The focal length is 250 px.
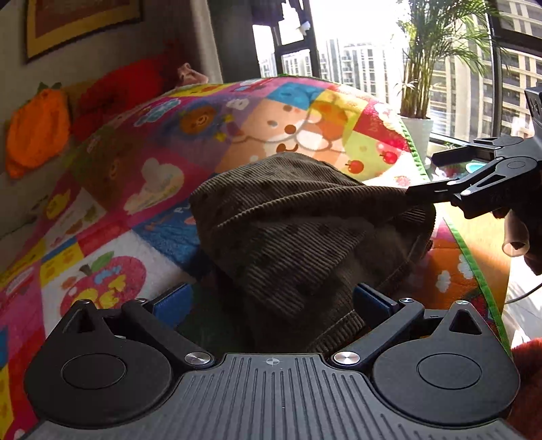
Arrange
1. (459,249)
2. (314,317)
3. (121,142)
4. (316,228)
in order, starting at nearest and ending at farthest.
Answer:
1. (314,317)
2. (316,228)
3. (459,249)
4. (121,142)

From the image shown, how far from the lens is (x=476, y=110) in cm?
144.6

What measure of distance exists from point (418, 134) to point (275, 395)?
1.884m

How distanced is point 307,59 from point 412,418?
3.218 meters

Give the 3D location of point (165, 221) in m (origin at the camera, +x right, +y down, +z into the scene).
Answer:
(-0.171, -0.005, 0.383)

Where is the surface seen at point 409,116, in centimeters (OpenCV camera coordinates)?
(99.9, -79.1, 153.1)

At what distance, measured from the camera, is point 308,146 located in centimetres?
44.8

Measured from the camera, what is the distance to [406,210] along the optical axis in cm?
21.8

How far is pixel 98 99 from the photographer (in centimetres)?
76.2

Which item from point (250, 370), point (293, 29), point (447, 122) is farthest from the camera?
point (293, 29)

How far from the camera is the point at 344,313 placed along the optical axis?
15.2 cm

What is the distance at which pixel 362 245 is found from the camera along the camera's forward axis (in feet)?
0.625

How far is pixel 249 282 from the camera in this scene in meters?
0.176

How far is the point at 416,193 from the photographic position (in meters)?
0.196

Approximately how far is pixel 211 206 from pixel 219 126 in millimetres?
301

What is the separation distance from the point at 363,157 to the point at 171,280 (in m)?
0.362

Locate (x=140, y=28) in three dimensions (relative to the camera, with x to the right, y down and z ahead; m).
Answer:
(-0.693, -1.036, 0.895)

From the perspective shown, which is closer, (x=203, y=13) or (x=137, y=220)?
(x=137, y=220)

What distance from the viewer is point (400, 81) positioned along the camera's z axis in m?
1.534

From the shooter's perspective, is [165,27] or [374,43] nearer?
[165,27]

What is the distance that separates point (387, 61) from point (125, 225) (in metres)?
2.502

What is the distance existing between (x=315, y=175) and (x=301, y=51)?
300.2cm

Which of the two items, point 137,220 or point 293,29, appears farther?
point 293,29
